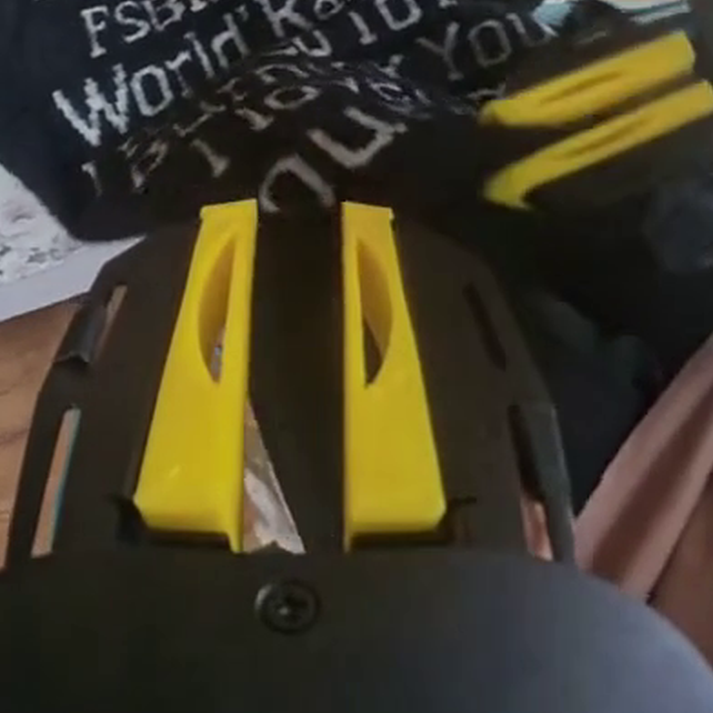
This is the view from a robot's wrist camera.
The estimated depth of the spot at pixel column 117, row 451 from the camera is 72 mm.
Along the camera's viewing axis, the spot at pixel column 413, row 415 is 80 mm out.
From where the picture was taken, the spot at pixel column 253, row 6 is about 331 mm away.
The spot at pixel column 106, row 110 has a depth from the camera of 317 mm.
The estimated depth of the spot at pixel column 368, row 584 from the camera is 58 mm.
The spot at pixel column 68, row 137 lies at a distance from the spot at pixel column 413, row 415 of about 356 mm.
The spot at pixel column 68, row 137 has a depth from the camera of 311 mm.
